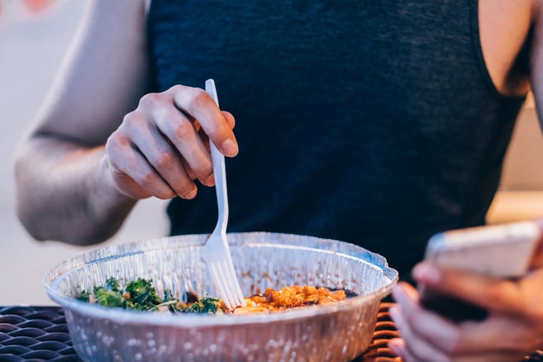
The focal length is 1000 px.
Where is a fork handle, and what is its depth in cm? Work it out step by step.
Location: (218, 168)
Edges: (210, 78), (225, 232)
Size in pixels = sqrt((225 - 210)^2 + (232 - 78)^2) = 155 px
Physical size ≈ 11.3 cm
Depth = focal length * physical size / size in pixels = 1000 * 11.3 / 155 = 72.9 cm
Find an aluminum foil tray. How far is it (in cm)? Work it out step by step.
Location: (223, 334)
Edges: (67, 314), (377, 304)
Size in pixels = sqrt((377 - 67)^2 + (314 - 304)^2) = 310 px
Physical size ≈ 18.7 cm
Depth = focal length * physical size / size in pixels = 1000 * 18.7 / 310 = 60.3 cm
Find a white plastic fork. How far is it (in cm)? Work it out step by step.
Location: (218, 235)
Edges: (210, 78), (226, 307)
Size in pixels = sqrt((226 - 210)^2 + (307 - 78)^2) = 230 px
Physical size ≈ 16.8 cm
Depth = focal length * physical size / size in pixels = 1000 * 16.8 / 230 = 73.0 cm
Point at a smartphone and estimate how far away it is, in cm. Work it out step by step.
Location: (478, 259)
Edges: (420, 300), (535, 223)
Size in pixels = sqrt((535 - 420)^2 + (300 - 223)^2) = 138 px
Physical size ≈ 7.4 cm
Depth = focal length * physical size / size in pixels = 1000 * 7.4 / 138 = 53.6 cm
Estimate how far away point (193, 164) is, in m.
0.709
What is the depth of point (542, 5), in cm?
92.4
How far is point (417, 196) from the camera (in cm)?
98.4
